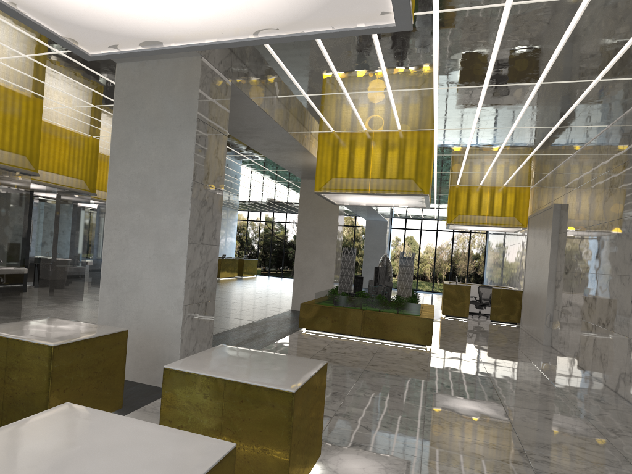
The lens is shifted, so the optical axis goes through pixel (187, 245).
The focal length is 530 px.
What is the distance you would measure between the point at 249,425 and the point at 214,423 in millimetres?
334

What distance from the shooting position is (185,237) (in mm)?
8429

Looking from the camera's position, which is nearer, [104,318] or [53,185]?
[104,318]

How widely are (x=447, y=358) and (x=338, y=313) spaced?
314cm

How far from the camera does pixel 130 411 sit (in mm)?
7188

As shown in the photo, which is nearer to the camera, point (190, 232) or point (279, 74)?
point (190, 232)

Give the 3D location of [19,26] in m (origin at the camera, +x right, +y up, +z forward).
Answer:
(-2.93, 3.81, 9.19)

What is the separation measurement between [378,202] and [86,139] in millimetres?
10082

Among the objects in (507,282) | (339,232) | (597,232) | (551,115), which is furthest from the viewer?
(507,282)

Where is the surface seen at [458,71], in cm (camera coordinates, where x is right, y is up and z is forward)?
(499, 319, 968)

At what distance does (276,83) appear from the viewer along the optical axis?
1116 centimetres

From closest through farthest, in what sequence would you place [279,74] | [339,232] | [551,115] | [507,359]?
[279,74] → [551,115] → [507,359] → [339,232]

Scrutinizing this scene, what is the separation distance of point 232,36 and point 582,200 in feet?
46.7

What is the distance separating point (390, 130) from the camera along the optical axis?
14.5 m

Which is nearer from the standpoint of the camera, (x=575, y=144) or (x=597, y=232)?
(x=597, y=232)

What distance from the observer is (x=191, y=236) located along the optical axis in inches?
335

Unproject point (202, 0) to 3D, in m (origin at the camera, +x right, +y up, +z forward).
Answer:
(0.11, 1.81, 3.90)

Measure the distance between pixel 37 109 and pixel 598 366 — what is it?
48.7ft

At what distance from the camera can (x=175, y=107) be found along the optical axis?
28.1ft

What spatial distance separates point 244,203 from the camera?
137 feet

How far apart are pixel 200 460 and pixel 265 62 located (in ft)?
28.2

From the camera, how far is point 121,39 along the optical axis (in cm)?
479

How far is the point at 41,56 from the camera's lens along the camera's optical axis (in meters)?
10.6
